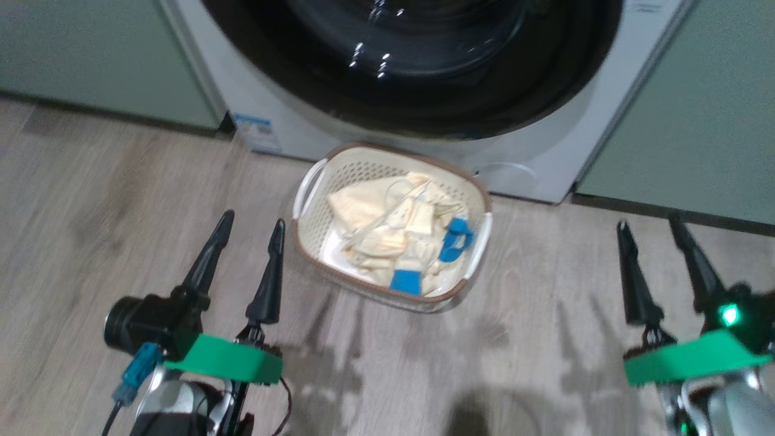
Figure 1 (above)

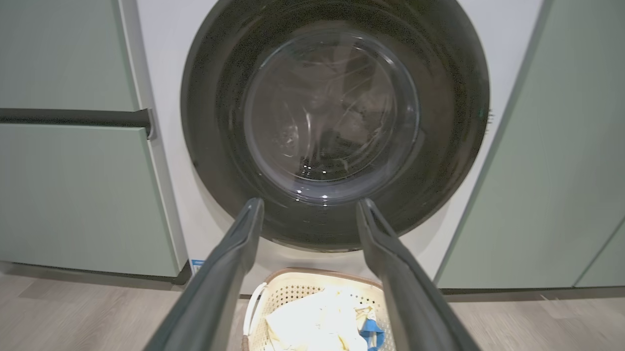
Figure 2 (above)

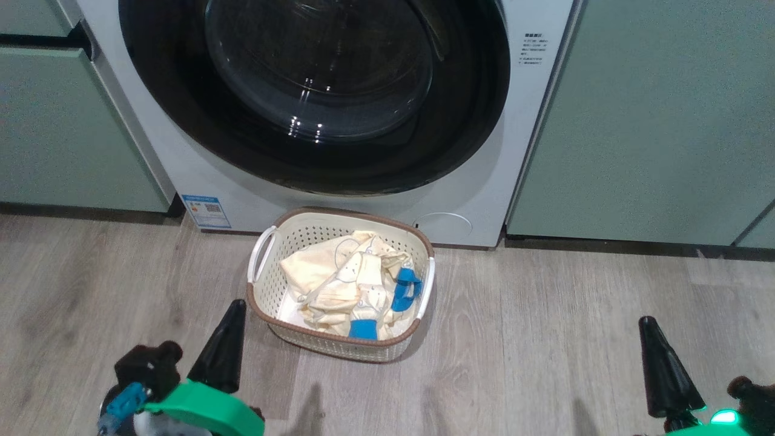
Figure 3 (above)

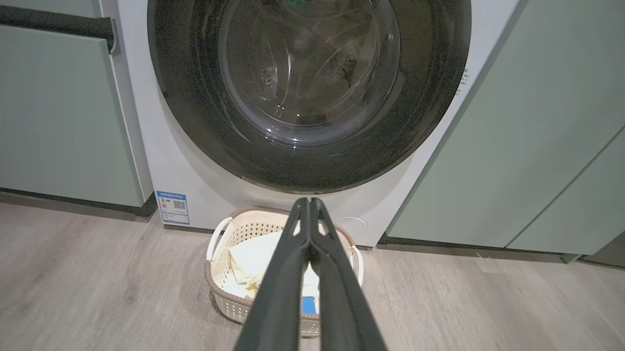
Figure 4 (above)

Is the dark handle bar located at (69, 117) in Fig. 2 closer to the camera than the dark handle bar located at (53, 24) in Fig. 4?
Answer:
no
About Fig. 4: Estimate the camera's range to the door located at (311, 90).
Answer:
44.1cm
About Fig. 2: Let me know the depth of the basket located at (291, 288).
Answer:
57.2cm
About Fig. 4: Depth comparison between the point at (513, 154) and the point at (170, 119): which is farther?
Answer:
the point at (513, 154)
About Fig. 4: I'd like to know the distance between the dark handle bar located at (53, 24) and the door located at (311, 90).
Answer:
42.6cm
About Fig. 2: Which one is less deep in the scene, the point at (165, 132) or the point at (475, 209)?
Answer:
the point at (165, 132)
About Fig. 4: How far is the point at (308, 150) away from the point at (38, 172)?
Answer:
61.9cm
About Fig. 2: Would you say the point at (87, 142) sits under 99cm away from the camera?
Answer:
yes
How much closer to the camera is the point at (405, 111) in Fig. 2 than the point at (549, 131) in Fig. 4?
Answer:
7.9cm
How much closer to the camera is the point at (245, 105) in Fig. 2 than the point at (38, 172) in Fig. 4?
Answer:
10.9cm
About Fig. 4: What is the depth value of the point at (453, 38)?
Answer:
33.7cm
